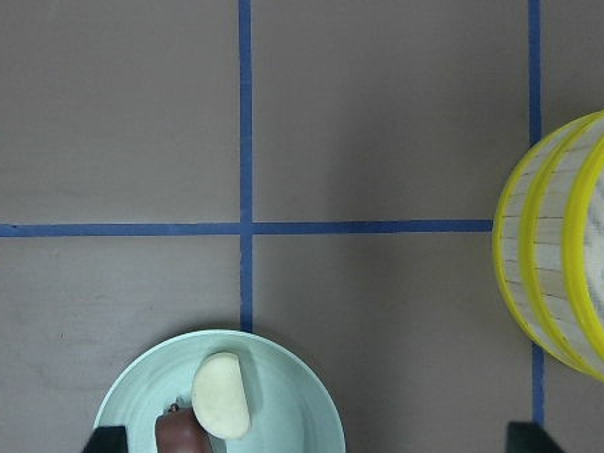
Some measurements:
does the camera sit more than 8 inches from pixel (224,191)
Answer yes or no.
Yes

How far into the scene is pixel (250,276), counting from the camera?
Its depth is about 20 inches.

Find the depth of pixel (76,291).
Roughly 20 inches from the viewpoint.

is pixel (144,299) further away than 10 inches from cam
Answer yes or no.
Yes

Distance, pixel (532,116) to pixel (176,393)?
Looks like 15 inches.

